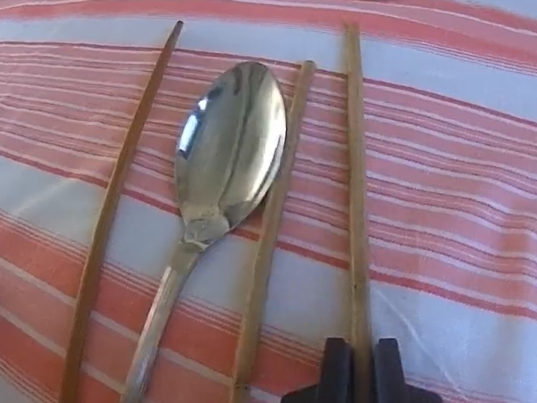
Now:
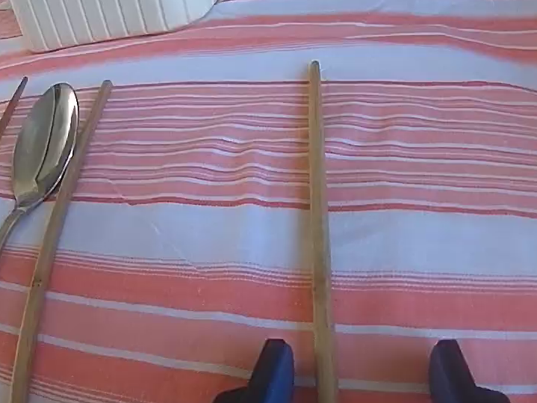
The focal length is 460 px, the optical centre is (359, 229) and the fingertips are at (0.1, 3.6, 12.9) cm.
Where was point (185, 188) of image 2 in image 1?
[446, 273]
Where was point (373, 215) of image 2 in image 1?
out of view
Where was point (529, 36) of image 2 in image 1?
out of view
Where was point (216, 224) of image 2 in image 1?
[489, 339]
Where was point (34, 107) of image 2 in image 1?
[210, 83]
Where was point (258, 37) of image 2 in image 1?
[504, 46]
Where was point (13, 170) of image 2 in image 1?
[179, 171]
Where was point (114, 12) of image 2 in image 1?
out of view
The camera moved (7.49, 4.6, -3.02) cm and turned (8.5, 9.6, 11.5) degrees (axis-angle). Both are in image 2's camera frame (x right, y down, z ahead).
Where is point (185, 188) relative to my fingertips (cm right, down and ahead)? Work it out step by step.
Match in image 1: (446, 273)
Lens distortion: small
Without the rotation = (446, 273) rotated by (-8.5, -9.6, -11.5) degrees = (383, 331)
Disparity in x = 383 - 185 = 198 px
Pixels from centre = 383 - 359 = 24 px
Depth = (focal length * move right - pixels from centre * move ahead) / disparity = (460 * 7.49 - 24 * (-3.02)) / 198 = (3445.4 - (-72.48)) / 198 = 3517.88 / 198 = 17.8 cm
Right of the camera: about -7.1 cm
Down from the camera: about -1.7 cm
Offset = (right, down, depth) - fingertips = (-7.1, -1.7, 17.8) - (0.1, 3.6, 12.9) = (-7.2, -5.3, 4.9) cm
Between the fingers? no
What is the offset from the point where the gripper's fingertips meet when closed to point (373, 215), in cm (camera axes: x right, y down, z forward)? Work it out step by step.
Match in image 1: out of view, so can't triangulate
Depth: about 15.9 cm
Right of the camera = (x - centre x) * depth / focal length = (373 - 359) * 15.9 / 460 = 0.5 cm
Down from the camera = (y - centre y) * depth / focal length = (215 - 229) * 15.9 / 460 = -0.5 cm
Offset = (right, down, depth) - fingertips = (0.5, -0.5, 15.9) - (0.1, 3.6, 12.9) = (0.4, -4.1, 3.0) cm
Between the fingers? no
